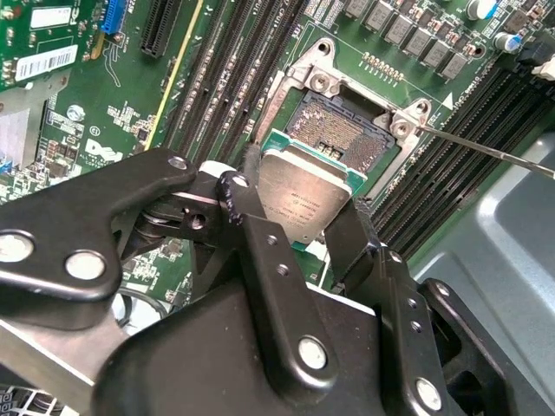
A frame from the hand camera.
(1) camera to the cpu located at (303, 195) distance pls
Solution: ~147 mm
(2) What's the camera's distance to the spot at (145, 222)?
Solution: ~98 mm
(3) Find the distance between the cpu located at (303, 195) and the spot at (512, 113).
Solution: ~111 mm
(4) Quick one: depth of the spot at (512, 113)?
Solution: ~164 mm
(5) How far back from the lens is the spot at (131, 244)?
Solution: ~97 mm
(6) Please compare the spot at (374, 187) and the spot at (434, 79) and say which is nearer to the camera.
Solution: The spot at (434, 79)
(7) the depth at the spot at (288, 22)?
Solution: ~146 mm
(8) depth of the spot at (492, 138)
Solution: ~171 mm
